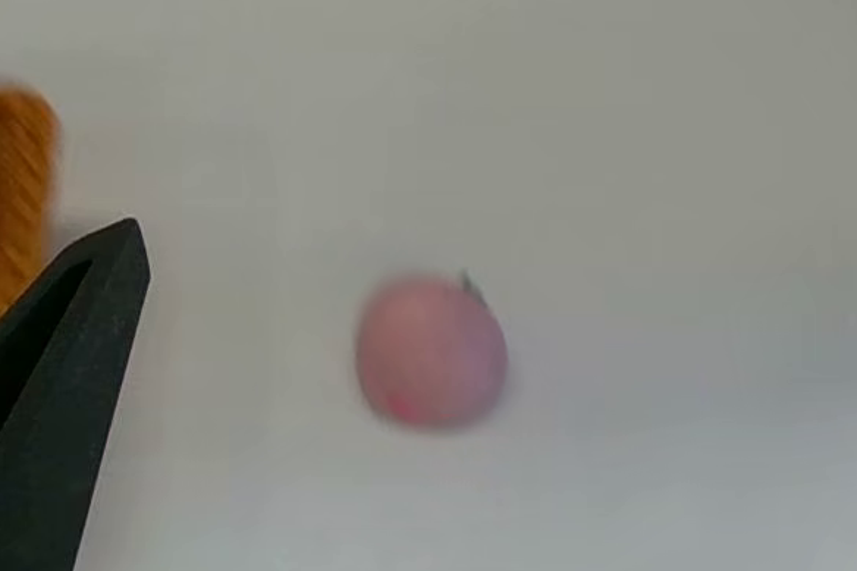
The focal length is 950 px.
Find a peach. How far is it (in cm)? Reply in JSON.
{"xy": [432, 353], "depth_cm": 37.8}
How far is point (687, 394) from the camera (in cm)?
41.3
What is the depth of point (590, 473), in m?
0.39
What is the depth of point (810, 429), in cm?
40.1
